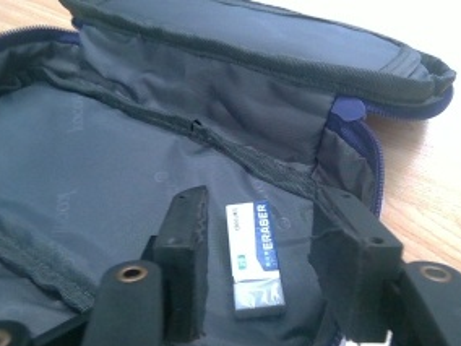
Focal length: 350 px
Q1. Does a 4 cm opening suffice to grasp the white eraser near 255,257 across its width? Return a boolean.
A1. True

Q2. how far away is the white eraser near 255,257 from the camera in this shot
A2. Approx. 13.1 cm.

